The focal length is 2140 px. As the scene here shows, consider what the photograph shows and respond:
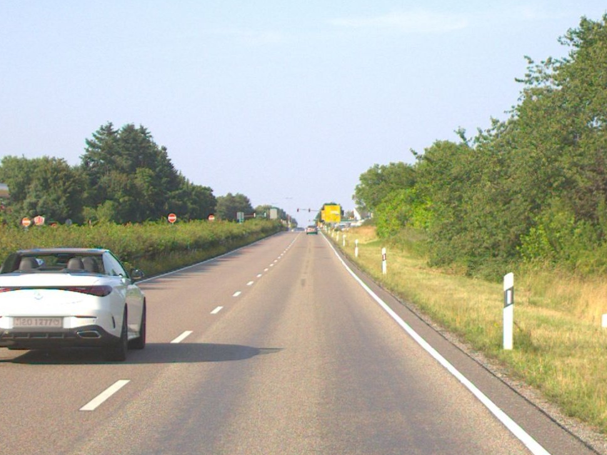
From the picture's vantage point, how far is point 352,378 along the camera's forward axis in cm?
2302

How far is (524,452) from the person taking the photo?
15135 millimetres

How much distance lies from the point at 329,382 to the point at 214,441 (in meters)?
6.54

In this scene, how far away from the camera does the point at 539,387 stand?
884 inches

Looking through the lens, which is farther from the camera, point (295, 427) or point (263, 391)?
point (263, 391)

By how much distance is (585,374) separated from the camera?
23.7 metres

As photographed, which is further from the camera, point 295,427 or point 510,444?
point 295,427

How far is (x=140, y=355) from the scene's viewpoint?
27021 mm

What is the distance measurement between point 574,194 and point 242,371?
5418cm

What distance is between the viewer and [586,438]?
53.3ft

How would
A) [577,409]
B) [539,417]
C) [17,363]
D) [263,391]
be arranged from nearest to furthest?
[539,417] < [577,409] < [263,391] < [17,363]

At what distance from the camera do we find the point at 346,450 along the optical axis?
15.2 metres

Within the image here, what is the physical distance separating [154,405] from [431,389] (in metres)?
3.45

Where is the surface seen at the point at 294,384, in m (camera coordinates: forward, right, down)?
(22.06, -0.10, 1.61)

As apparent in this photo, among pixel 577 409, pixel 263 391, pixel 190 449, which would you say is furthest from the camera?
pixel 263 391

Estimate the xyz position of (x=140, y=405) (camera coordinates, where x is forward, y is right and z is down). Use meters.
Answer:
(19.26, -1.47, 1.59)

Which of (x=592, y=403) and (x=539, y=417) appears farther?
(x=592, y=403)

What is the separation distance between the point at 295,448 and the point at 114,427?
215 cm

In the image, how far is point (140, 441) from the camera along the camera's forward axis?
1595 cm

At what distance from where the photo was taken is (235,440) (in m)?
16.1

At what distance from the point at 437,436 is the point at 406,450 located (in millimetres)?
1242

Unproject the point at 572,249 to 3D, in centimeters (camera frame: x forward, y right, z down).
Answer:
(6827, 857, 69)

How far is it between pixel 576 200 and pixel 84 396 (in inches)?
2306
